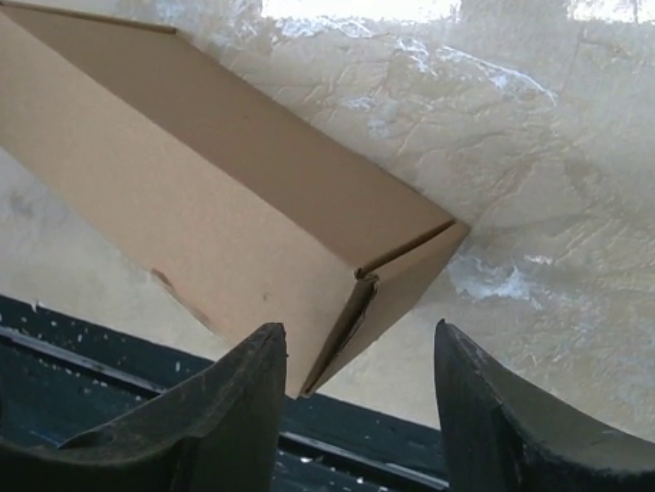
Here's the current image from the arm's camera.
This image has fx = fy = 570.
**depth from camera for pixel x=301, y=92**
Maybe 26.5 cm.

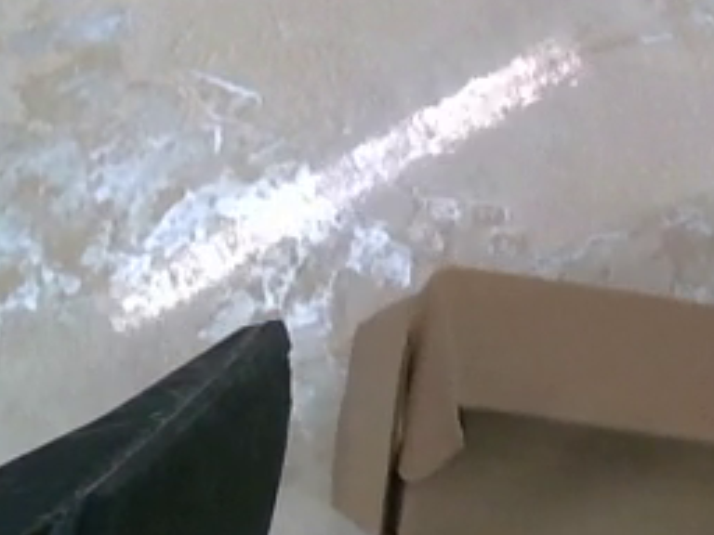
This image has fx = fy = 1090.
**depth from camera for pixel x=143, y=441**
Maybe 10.8 cm.

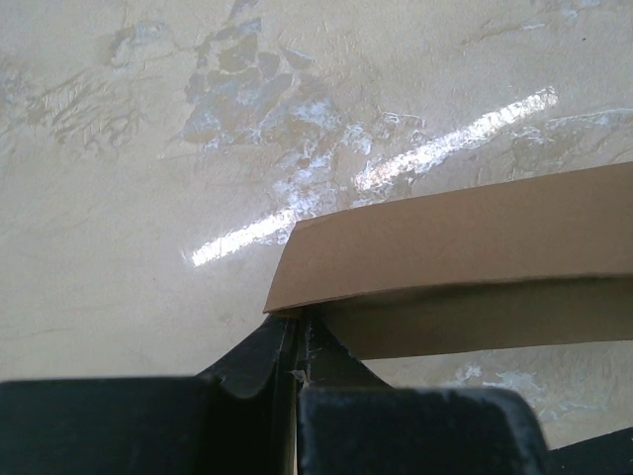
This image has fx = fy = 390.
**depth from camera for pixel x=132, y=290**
Maybe 26.8 cm.

